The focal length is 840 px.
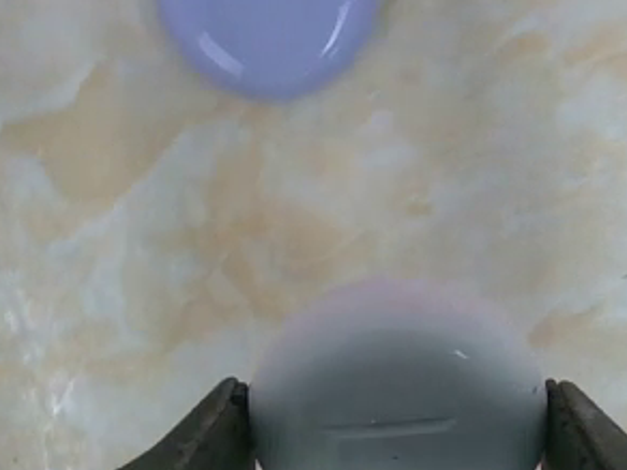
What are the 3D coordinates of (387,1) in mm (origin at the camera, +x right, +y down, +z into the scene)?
(18, -55, 202)

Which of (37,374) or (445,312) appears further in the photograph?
(37,374)

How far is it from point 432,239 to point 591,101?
51 mm

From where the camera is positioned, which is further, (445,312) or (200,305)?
(200,305)

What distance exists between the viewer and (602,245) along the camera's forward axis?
0.674 feet

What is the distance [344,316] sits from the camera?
124 mm

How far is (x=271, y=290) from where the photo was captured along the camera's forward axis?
211mm

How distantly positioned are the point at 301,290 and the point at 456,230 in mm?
41

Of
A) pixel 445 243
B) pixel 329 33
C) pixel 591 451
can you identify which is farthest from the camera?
pixel 445 243

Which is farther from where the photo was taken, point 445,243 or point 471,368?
point 445,243

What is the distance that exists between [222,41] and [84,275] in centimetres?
6.9

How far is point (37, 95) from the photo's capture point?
0.686 ft

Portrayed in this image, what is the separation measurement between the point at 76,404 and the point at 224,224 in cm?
6.0

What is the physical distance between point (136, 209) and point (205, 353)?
0.039 m

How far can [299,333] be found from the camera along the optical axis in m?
0.128

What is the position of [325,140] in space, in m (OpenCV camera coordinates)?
(0.003, -0.023, 0.206)

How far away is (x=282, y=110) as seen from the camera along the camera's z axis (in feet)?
0.676

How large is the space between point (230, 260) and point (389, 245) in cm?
3.9

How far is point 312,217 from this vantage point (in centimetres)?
20.8

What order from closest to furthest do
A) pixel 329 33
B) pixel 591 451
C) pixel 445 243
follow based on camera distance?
pixel 591 451 → pixel 329 33 → pixel 445 243

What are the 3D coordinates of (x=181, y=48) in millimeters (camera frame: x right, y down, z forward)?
(-28, -40, 190)

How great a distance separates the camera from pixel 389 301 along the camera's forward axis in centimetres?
12.3

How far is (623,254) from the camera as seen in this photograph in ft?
0.673
